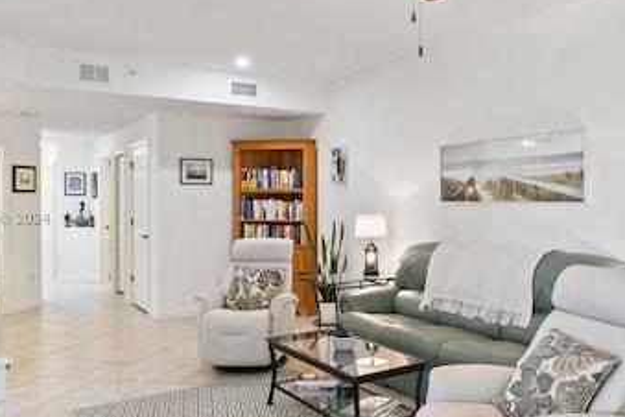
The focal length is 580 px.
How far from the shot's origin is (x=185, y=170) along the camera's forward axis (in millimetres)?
6854

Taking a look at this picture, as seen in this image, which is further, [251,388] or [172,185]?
[172,185]

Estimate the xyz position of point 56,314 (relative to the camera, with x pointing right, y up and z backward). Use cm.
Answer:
(-289, -123, -726)

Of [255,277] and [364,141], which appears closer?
[255,277]

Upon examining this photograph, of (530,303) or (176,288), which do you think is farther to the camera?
(176,288)

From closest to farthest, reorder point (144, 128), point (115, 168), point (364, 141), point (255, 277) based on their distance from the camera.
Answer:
point (255, 277) < point (364, 141) < point (144, 128) < point (115, 168)

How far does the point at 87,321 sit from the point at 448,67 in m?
4.70

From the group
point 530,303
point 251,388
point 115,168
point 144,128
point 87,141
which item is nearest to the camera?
point 530,303

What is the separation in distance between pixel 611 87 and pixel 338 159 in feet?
10.7

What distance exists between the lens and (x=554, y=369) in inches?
84.1

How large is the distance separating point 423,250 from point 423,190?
677mm

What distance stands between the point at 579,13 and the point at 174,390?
3.74m

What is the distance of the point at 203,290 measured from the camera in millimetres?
6946

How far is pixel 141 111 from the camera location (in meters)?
6.84

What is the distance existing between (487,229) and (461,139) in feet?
2.57

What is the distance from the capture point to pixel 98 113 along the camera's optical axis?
704cm

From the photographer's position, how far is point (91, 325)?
6538 mm

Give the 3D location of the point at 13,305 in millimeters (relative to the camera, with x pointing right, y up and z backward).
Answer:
(-3423, -1142, -7450)

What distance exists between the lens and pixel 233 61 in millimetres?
5640

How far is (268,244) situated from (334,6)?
206 centimetres

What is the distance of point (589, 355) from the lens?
82.1 inches

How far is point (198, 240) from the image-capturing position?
693 cm

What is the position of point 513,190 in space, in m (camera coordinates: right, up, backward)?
(1.48, 0.13, -4.12)
